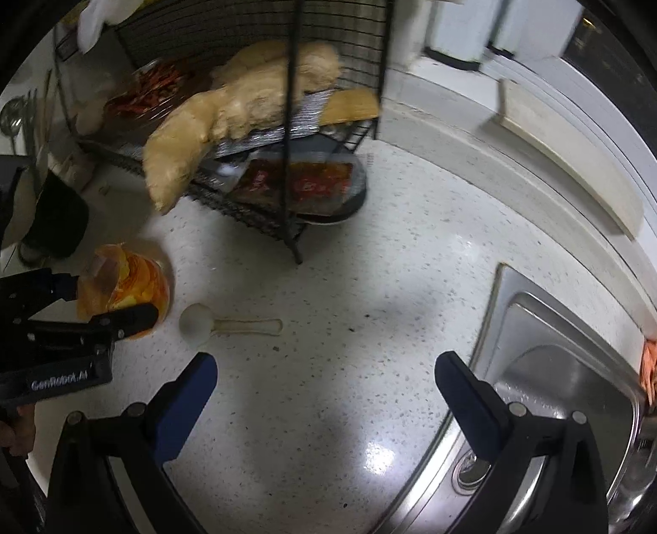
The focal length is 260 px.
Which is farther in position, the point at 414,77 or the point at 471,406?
the point at 414,77

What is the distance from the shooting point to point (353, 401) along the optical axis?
175 millimetres

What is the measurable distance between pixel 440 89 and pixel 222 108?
180 millimetres

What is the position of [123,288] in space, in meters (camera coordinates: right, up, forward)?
(-0.148, -0.014, 0.144)

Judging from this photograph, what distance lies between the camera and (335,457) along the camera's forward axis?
6.33 inches

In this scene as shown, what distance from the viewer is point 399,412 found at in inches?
6.74

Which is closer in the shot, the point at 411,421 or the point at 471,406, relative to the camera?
the point at 471,406

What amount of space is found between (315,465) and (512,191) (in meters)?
0.31

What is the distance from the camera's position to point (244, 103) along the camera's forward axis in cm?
14.8

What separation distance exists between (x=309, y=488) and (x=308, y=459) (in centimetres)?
3.0

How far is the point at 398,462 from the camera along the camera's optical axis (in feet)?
0.52

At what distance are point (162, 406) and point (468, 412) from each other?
105 millimetres

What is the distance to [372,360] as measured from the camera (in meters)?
0.18

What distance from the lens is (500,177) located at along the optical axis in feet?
0.67

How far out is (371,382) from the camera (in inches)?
7.08

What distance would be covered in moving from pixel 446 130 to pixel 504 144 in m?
0.06

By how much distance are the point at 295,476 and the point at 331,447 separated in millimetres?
41

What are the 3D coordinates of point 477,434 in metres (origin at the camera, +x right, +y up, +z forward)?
(0.051, -0.056, 0.064)

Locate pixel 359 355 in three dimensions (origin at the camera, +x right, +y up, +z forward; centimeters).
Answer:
(2.4, -6.7, 18.7)

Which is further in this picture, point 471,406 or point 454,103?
point 454,103

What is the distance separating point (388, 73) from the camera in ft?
0.61
